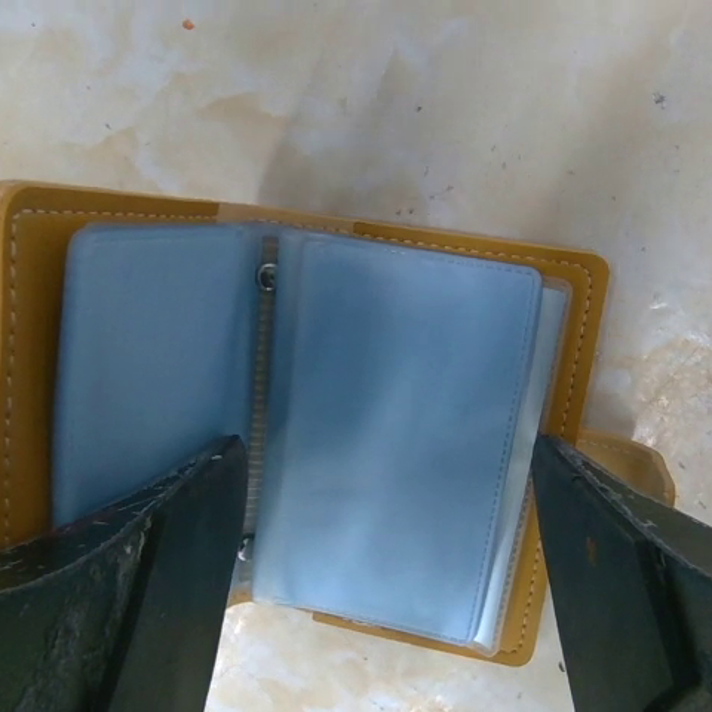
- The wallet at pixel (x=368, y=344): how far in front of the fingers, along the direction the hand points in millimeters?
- Estimated 16 millimeters.
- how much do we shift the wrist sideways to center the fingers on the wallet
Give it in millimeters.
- From here, 5 millimeters to the left.
